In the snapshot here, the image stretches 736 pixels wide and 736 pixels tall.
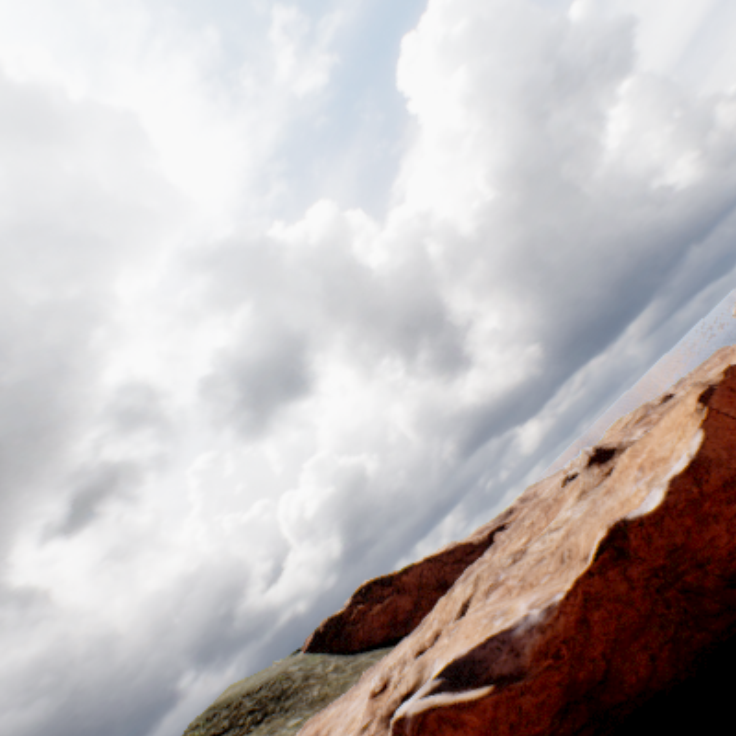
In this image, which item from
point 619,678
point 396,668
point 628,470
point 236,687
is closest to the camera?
point 619,678

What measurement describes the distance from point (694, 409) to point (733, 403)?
188cm

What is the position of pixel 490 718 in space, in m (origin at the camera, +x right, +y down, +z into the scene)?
(4.28, 12.28, 21.14)

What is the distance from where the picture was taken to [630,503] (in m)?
27.6

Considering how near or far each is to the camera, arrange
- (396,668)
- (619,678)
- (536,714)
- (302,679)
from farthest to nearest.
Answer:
(302,679) > (396,668) > (619,678) > (536,714)

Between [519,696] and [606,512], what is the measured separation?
11713 mm

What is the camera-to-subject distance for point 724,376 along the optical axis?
30.2m

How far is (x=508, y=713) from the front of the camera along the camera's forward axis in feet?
70.1

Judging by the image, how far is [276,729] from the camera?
50.9 metres

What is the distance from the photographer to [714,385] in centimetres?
2957

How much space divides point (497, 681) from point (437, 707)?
8.16 ft

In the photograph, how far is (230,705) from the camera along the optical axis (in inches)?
2333

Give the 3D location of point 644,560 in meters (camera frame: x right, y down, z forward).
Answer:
(11.07, 7.69, 24.07)

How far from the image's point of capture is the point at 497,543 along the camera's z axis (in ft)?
182

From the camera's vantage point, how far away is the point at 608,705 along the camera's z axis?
75.7ft

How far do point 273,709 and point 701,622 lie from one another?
4296cm

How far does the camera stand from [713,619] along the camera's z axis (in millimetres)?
24778

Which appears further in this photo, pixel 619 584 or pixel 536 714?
pixel 619 584

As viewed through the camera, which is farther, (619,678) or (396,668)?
(396,668)

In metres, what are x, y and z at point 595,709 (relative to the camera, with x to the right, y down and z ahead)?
(8.61, 12.94, 22.96)

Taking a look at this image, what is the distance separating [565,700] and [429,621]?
15865 millimetres

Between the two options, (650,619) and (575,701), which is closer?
(575,701)

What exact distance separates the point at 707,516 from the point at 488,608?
10.4 metres
